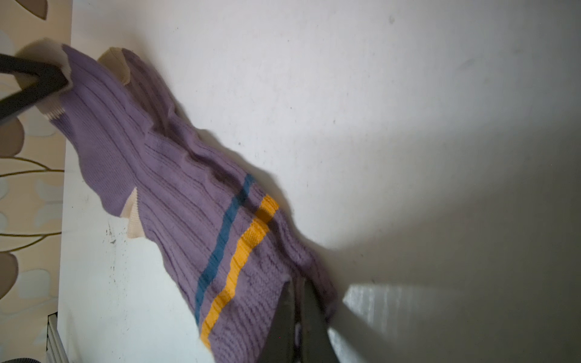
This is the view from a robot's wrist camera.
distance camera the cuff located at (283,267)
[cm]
approximately 9.8 cm
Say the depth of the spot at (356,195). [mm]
approximately 87 mm
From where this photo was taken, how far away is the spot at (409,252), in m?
approximately 0.077 m
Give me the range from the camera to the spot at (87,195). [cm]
approximately 33.3 cm
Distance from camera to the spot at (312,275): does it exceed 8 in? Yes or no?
no
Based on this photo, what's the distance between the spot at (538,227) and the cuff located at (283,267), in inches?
approximately 3.5 in
